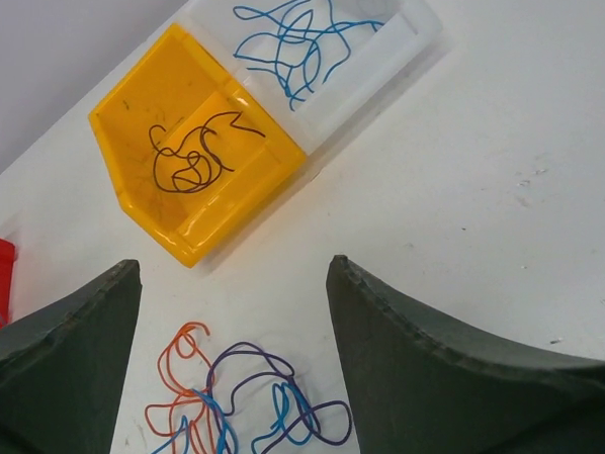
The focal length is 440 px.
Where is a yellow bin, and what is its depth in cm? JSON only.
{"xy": [202, 156], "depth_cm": 40.4}
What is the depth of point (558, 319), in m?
0.208
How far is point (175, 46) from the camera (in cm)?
39.2
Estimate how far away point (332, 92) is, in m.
0.295
